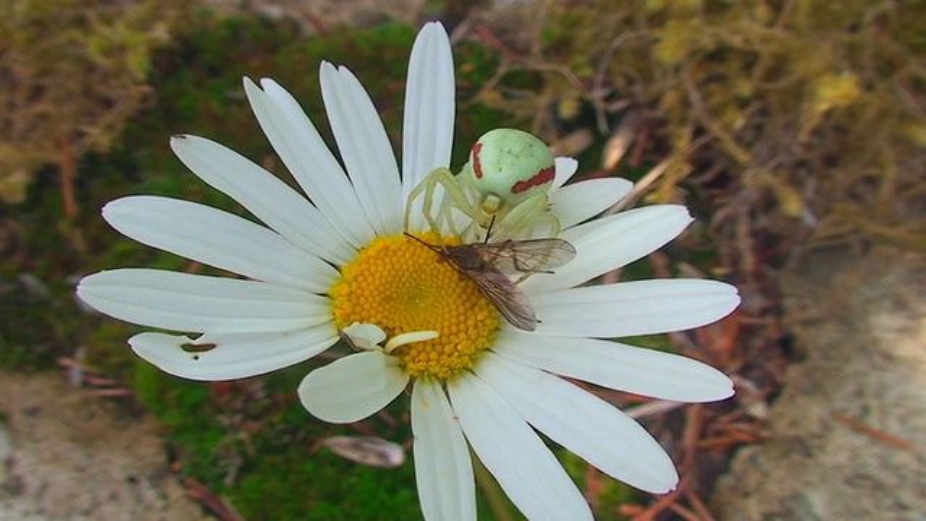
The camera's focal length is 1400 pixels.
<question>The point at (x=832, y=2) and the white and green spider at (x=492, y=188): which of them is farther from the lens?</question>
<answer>point at (x=832, y=2)</answer>
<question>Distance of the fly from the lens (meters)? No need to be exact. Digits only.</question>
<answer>0.12</answer>
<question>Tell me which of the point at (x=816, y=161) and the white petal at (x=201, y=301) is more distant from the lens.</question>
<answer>point at (x=816, y=161)</answer>
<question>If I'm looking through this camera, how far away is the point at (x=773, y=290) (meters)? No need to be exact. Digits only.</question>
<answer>0.15</answer>
